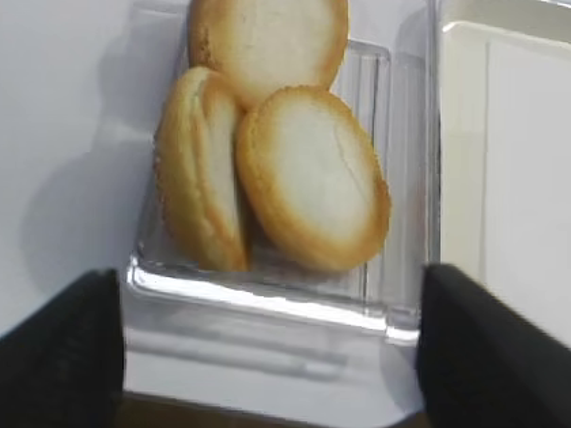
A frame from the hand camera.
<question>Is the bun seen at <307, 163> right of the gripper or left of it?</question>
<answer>Right.</answer>
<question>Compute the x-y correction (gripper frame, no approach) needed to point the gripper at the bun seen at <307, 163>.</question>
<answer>Right: 0.8 inches, down: 1.4 inches.</answer>
